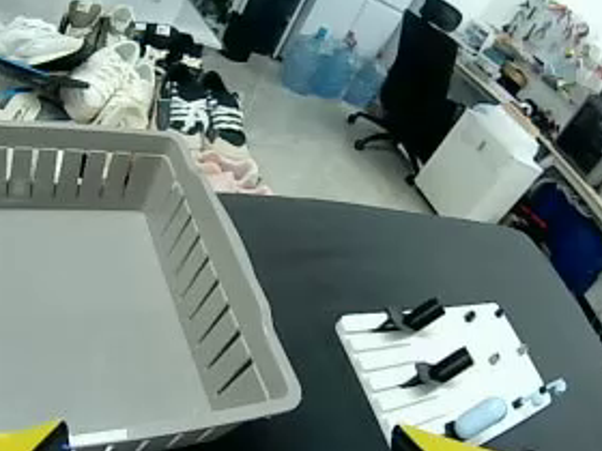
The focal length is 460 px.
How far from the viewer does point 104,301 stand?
304 mm

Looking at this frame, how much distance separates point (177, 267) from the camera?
0.34 m

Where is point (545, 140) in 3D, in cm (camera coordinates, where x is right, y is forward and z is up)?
(160.7, 263.3, 57.2)

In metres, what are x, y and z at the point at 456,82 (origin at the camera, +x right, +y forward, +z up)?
(1.353, 3.598, 1.223)

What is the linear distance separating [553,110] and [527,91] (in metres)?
0.29

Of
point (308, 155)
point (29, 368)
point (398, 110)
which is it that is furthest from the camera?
point (398, 110)

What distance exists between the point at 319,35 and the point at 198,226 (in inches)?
113.73

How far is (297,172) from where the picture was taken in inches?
87.56

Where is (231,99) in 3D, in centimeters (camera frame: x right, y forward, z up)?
(-15.4, 100.7, 29.0)

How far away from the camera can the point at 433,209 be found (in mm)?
2725

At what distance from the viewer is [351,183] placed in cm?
242.3

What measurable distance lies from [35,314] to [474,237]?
2.168 ft

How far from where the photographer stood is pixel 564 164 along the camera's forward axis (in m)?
2.50

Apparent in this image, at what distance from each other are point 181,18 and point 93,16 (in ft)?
1.80

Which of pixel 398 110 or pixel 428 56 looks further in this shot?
pixel 398 110

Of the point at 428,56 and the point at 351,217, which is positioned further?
the point at 428,56

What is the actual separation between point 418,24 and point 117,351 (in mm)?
2504

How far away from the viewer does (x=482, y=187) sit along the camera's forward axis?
7.770ft

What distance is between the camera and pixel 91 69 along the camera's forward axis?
32.11 inches

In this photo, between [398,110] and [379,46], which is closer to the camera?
[398,110]

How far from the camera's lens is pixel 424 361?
1.261 feet

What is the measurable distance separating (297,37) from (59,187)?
2965 mm

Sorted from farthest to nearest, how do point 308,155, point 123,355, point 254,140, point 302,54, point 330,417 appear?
point 302,54, point 308,155, point 254,140, point 330,417, point 123,355
